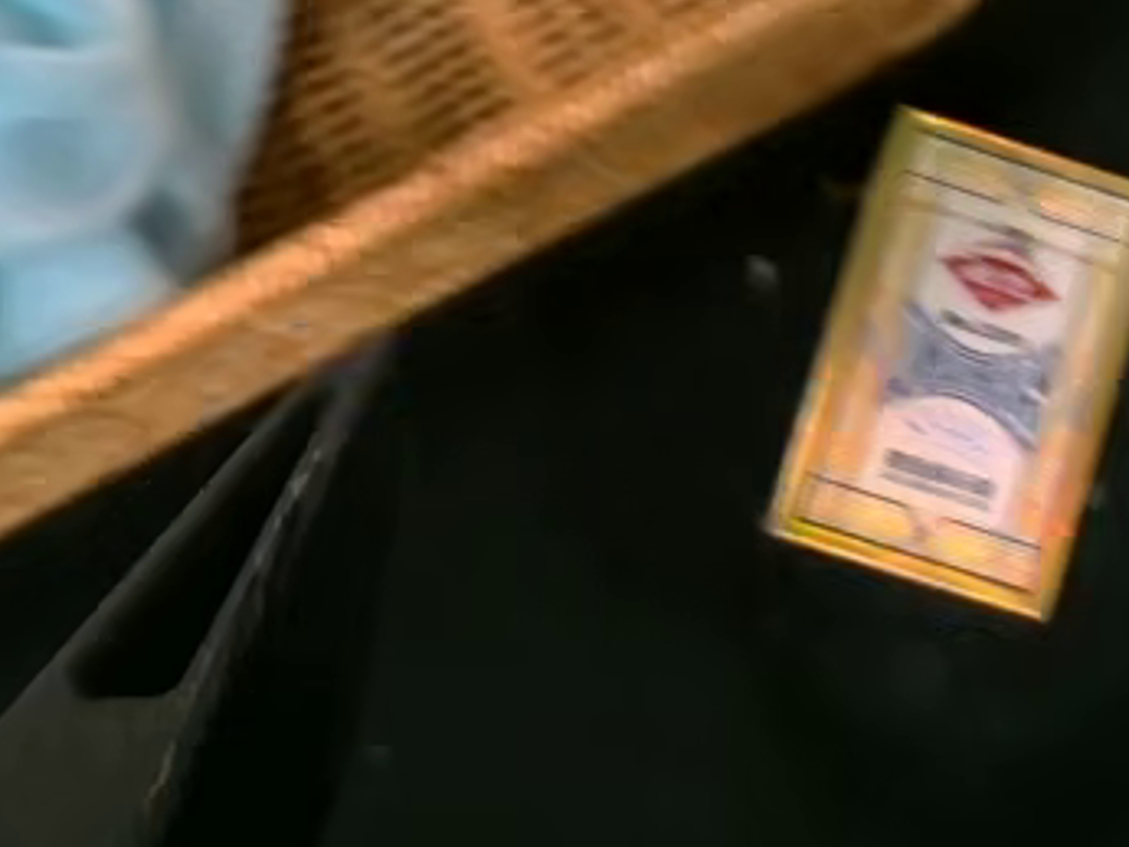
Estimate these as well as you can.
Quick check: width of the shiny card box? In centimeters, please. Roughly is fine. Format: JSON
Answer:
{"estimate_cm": 6}
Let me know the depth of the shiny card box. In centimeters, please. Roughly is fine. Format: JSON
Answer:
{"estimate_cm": 22}
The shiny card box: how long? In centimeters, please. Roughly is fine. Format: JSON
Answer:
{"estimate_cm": 9}
